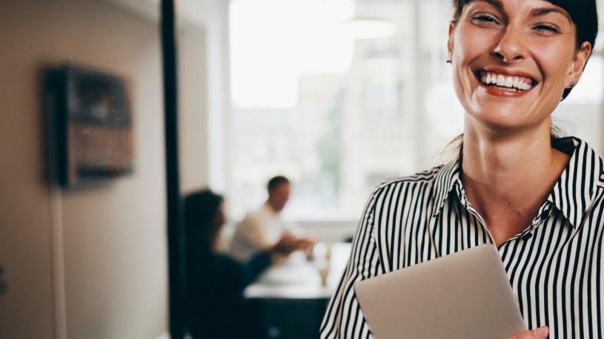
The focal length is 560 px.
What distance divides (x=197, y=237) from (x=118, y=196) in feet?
2.06

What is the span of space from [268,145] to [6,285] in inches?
99.8

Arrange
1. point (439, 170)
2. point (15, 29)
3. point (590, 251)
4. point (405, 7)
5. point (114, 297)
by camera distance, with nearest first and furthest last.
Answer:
1. point (590, 251)
2. point (439, 170)
3. point (15, 29)
4. point (114, 297)
5. point (405, 7)

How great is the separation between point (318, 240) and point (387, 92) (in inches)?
62.0

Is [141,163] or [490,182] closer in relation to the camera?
[490,182]

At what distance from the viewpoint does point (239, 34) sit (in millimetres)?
4679

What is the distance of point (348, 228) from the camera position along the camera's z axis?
3.97 meters

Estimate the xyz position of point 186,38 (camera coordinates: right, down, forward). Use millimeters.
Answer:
(-897, -1024, 4400)

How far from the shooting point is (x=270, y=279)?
10.00 feet

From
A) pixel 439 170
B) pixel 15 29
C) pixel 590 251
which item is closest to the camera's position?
pixel 590 251

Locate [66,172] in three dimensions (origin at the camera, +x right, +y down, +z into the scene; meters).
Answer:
(-1.24, 0.01, 3.02)

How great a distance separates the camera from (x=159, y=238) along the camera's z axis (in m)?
3.52

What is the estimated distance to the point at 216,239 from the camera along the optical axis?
127 inches

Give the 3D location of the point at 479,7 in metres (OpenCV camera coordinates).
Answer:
(0.28, -0.25, 0.85)

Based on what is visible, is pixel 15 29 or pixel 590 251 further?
pixel 15 29

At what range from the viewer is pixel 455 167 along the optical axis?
950 mm

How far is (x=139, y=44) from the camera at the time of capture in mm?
3525

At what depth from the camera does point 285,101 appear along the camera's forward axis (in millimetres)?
4741

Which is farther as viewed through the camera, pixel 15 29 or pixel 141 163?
pixel 141 163

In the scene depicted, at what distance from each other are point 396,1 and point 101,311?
10.4ft

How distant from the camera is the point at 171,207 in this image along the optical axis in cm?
225

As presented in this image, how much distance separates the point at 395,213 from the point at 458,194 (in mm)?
114

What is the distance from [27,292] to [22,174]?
23.2 inches
